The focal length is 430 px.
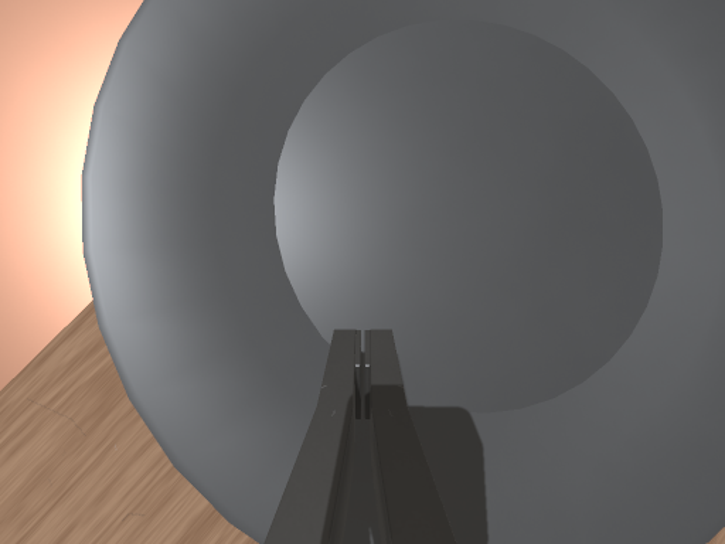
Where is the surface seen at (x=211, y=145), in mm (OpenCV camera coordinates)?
(-52, -43, 147)

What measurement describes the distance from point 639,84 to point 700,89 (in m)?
0.022

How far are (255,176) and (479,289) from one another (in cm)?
9.1

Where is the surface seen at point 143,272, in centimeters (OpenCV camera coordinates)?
(-6.8, 0.0, 13.2)

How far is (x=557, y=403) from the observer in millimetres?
156

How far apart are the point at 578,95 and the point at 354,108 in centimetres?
9.1

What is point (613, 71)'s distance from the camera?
6.83 inches

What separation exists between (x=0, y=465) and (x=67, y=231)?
0.257 feet

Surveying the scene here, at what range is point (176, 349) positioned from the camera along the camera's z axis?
13.1cm

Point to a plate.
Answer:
[435,228]

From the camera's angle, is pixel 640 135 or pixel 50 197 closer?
pixel 50 197

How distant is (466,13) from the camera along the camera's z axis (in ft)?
0.559

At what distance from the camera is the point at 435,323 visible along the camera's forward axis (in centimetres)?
15.5

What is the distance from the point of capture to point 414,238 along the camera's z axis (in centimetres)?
15.8

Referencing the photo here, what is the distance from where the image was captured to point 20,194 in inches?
5.85

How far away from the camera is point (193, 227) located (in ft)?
0.463
